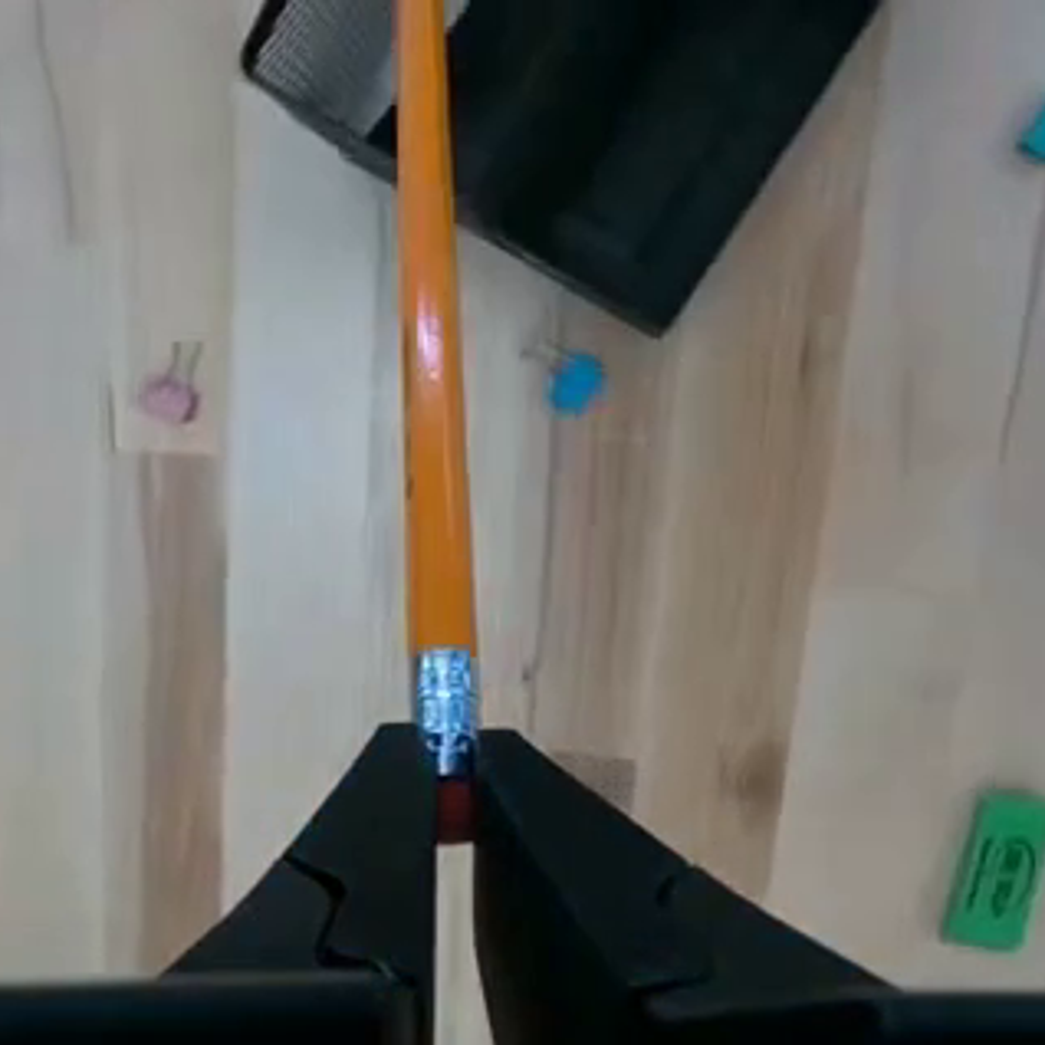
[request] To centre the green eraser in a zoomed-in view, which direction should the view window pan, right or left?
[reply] Right
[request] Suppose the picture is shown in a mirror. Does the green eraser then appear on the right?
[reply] No
